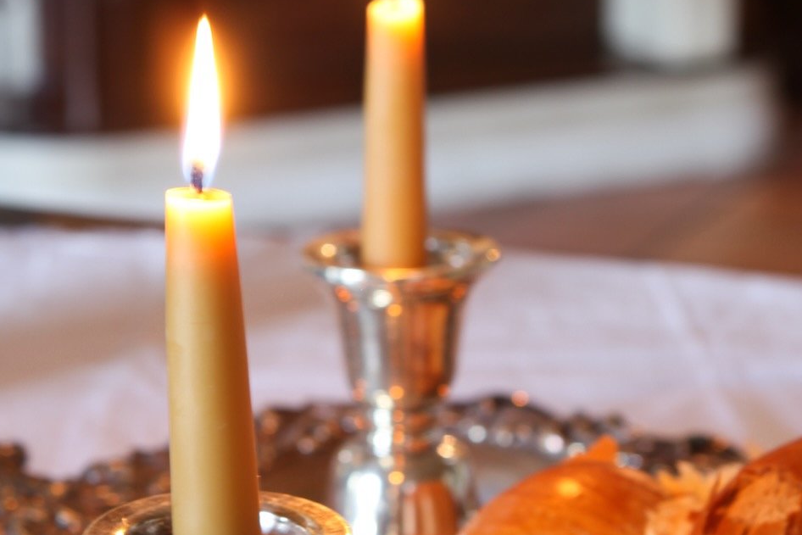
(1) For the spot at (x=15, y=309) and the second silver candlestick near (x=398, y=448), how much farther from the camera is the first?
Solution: ~36.8 cm
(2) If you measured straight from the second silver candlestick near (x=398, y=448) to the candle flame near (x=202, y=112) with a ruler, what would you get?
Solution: ~20.2 cm
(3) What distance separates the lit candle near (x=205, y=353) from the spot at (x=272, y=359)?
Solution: ~51.3 cm
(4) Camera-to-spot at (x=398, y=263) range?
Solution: ~63.2 cm
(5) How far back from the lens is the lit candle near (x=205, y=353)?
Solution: ~44.1 cm
